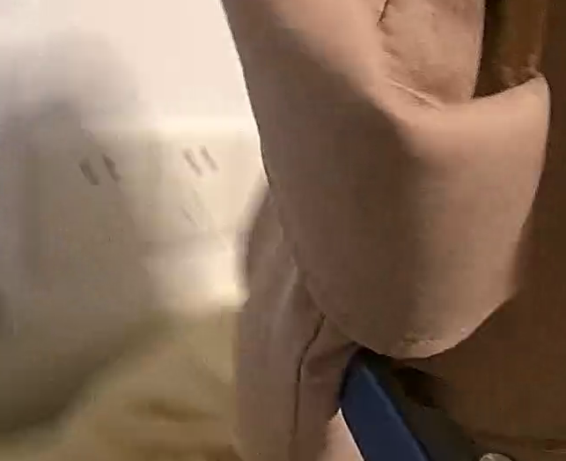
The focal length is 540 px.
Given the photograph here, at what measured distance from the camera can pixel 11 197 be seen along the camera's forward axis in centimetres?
28.0

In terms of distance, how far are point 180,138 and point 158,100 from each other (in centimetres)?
3.6

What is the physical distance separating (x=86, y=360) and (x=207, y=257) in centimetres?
12.7

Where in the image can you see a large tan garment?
(504, 48)

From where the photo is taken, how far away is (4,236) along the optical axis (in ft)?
0.93

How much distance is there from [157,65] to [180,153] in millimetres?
67

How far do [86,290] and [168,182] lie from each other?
0.10 meters

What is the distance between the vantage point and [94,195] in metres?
0.33

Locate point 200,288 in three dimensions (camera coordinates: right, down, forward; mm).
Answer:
(-66, 47, 434)

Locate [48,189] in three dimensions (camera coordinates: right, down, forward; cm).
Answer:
(-13.7, -2.4, 29.8)

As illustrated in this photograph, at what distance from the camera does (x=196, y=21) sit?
1.158 ft

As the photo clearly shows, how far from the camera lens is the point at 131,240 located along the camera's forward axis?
363mm

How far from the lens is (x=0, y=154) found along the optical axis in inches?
10.51

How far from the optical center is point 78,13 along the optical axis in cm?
28.0

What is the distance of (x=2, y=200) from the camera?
0.903 feet
